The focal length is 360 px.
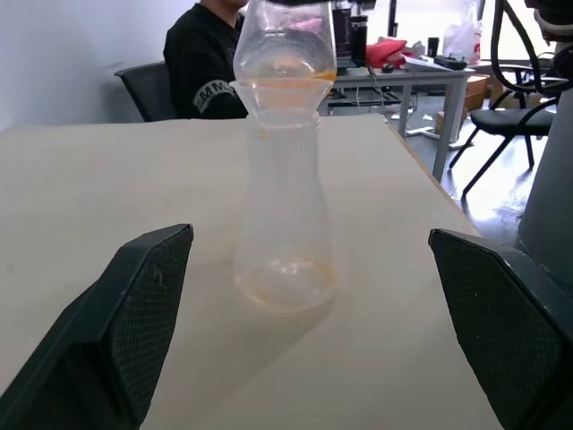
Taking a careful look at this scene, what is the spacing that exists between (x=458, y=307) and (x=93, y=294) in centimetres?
8.2

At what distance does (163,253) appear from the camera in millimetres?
78

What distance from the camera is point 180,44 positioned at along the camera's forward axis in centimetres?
87.4

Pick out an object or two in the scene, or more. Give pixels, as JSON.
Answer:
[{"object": "clear funnel", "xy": [284, 85]}]

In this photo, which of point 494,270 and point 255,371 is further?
point 255,371

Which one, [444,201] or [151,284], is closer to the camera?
[151,284]

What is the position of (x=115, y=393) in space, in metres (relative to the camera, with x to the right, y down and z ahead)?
(-0.030, 0.031, 0.061)

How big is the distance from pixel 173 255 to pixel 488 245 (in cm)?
7.3

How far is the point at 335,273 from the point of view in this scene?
0.879ft

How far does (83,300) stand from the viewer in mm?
62

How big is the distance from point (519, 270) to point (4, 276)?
1.145 feet

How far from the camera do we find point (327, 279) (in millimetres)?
263

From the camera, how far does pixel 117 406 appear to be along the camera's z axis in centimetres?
6.2

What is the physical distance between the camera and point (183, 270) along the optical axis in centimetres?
9.3

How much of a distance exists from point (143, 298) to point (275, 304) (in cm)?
18.1

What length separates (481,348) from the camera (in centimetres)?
7.6

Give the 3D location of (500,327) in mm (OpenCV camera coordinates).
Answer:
(42, 22, 70)

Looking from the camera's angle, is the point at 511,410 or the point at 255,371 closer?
the point at 511,410
